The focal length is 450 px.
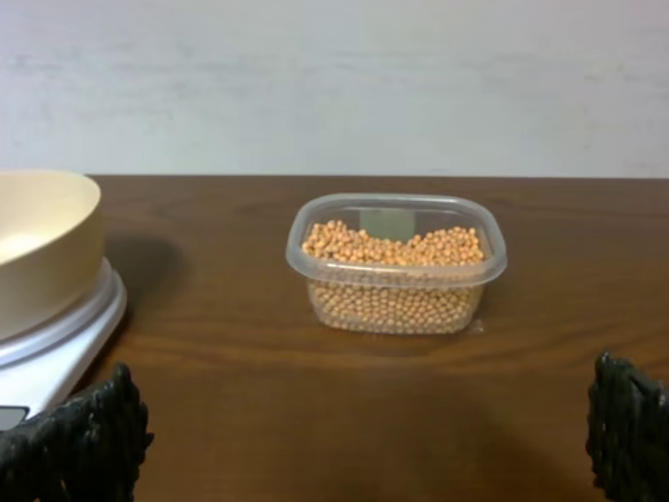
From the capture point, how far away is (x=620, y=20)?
49.0 cm

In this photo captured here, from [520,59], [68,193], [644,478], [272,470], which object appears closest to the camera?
[644,478]

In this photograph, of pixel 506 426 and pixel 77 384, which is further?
pixel 77 384

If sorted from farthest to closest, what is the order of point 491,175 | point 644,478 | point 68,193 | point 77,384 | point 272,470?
point 491,175, point 68,193, point 77,384, point 272,470, point 644,478

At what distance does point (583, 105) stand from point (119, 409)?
0.609 m

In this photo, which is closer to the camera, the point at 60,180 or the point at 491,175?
the point at 60,180

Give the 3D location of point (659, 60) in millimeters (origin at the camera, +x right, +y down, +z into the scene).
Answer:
(384, -225, 509)

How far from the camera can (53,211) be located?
0.376m

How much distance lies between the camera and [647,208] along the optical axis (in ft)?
1.655

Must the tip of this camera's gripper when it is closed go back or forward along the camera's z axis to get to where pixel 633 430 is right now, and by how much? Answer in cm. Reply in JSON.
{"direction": "back", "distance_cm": 2.2}

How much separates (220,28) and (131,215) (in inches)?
9.34

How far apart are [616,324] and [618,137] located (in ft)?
1.082

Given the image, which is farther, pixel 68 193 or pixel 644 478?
pixel 68 193

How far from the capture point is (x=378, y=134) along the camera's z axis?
0.579 meters

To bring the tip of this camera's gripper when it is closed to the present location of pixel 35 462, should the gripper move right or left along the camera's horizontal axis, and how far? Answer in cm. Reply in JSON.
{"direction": "left", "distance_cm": 5.0}

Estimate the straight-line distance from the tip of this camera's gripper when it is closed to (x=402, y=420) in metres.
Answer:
0.202

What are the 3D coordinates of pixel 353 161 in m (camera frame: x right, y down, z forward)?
(0.026, -0.119, 0.601)

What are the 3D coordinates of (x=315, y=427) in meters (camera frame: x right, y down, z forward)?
(-0.011, 0.109, 0.280)

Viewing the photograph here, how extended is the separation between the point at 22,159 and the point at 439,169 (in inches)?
22.13

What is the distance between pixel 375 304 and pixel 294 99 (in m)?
0.336

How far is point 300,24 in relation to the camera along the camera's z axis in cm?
51.3

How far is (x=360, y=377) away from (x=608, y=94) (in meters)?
0.477

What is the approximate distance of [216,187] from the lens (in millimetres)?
588

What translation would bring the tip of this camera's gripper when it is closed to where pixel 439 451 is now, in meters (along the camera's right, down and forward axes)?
(0.057, 0.082, 0.166)

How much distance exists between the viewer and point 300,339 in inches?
13.66

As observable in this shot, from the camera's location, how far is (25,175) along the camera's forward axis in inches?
14.72

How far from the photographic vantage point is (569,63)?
0.517 metres
